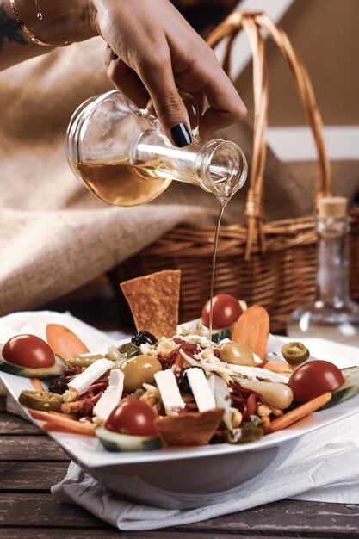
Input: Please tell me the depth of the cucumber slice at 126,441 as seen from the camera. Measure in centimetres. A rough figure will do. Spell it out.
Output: sixty-three centimetres
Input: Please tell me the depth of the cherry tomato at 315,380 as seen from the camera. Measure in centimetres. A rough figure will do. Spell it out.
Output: seventy-one centimetres
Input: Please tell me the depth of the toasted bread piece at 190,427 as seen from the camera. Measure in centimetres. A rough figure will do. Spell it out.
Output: sixty-three centimetres
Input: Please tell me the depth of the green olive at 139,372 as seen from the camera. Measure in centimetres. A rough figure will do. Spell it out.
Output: seventy-one centimetres
